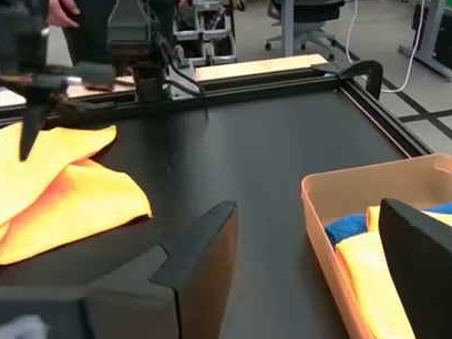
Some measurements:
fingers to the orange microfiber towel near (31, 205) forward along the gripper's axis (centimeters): 28
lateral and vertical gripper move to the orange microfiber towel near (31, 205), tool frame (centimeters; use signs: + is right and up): [-30, -16]
